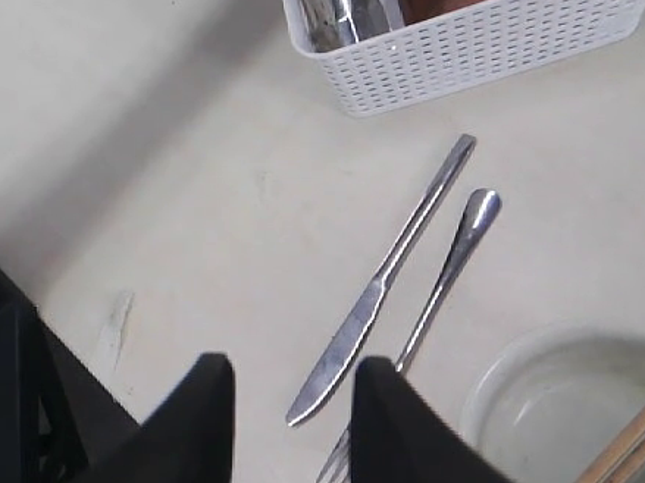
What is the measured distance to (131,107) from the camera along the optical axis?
54.6 cm

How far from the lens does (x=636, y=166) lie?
0.44 m

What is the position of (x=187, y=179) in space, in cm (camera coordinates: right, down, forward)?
(-9.6, -4.4, 51.0)

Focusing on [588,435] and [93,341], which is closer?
[588,435]

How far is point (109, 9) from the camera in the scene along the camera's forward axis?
58.9 centimetres

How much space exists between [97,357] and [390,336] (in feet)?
0.64

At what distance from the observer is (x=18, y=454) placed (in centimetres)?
43.8

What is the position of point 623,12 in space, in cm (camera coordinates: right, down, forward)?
(17.7, -13.6, 44.2)

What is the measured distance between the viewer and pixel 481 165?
1.519 feet

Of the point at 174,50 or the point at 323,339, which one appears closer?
the point at 323,339

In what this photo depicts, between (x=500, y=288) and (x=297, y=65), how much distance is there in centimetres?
21.7

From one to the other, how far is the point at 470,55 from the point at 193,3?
24.1 centimetres

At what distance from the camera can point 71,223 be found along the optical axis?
520mm

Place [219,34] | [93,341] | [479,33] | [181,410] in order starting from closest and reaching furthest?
[181,410] → [479,33] → [93,341] → [219,34]

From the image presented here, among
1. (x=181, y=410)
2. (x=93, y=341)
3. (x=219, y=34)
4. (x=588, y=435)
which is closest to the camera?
(x=181, y=410)

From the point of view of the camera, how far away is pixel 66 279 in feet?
1.65

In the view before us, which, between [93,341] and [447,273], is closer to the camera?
[447,273]

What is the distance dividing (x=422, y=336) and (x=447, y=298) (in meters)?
0.03

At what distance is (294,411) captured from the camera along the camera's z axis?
0.43 m

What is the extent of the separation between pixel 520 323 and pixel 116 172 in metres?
0.30

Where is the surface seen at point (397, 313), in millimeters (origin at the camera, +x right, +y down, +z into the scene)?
(45, 43, 440)

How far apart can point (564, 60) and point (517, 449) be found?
0.25 m

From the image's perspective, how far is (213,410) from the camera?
0.09 metres
